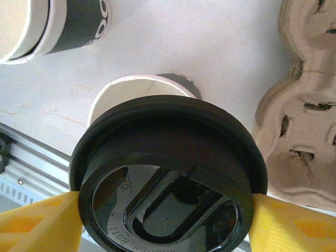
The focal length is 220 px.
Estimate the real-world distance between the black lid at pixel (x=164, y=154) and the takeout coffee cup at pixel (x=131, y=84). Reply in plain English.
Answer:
I'd say 0.083 metres.
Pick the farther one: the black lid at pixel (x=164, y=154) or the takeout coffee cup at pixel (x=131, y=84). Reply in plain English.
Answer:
Farther: the takeout coffee cup
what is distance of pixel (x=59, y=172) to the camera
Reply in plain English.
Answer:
Around 0.318 metres.
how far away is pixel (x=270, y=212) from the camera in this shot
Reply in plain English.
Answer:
That's 0.074 metres.
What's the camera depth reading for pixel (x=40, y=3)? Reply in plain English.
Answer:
I'd say 0.120 metres.
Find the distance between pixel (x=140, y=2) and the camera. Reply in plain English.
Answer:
0.217 metres from the camera.
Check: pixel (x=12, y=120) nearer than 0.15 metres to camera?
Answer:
no
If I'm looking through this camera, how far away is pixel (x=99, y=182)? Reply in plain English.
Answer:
It's about 0.077 metres away.
